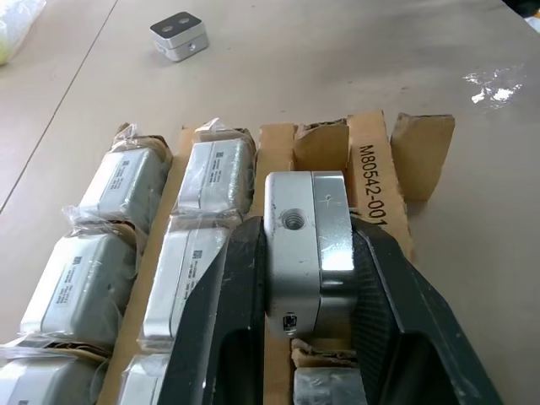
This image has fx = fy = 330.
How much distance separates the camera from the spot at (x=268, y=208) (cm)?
8.8 centimetres.

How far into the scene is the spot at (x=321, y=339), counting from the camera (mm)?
93 millimetres.

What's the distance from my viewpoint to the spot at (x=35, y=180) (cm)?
23.9 centimetres.

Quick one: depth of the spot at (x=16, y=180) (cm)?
24.4 centimetres.

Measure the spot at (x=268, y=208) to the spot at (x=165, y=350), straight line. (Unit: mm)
55 millimetres.

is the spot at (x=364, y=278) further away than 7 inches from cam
No.

